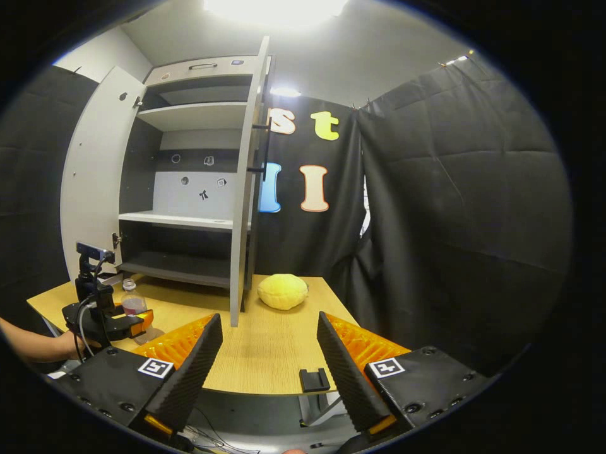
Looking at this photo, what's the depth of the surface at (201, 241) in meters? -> The depth is 0.819 meters.
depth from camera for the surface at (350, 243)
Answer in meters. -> Looks like 1.184 meters.
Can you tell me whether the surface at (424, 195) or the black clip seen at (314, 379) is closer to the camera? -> The nearer one is the black clip seen at (314, 379).
